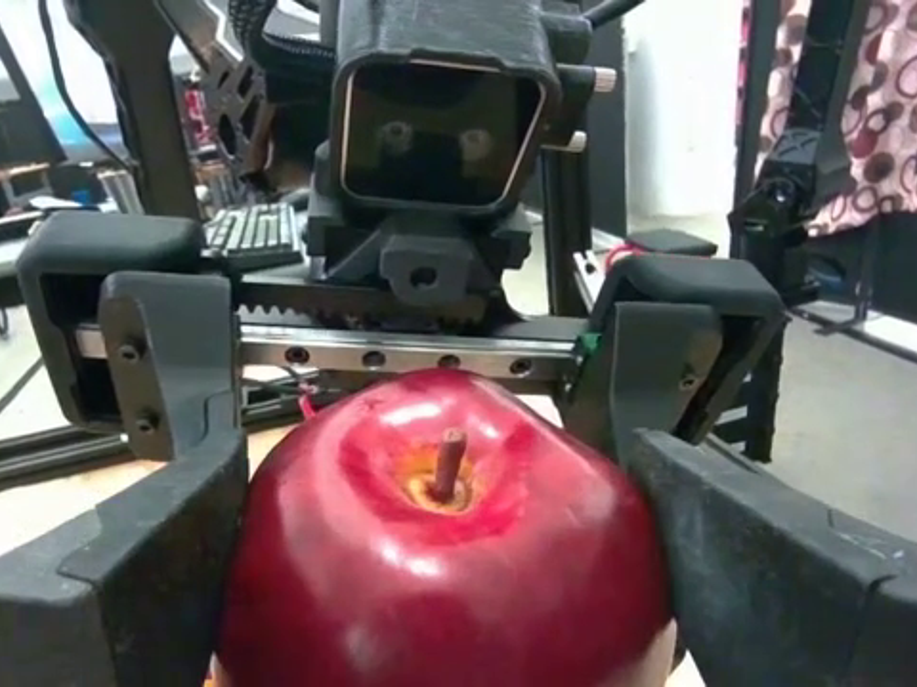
Give the straight-line distance between the red apple and the tool tip. Give it in centimeters.
3.2 centimeters
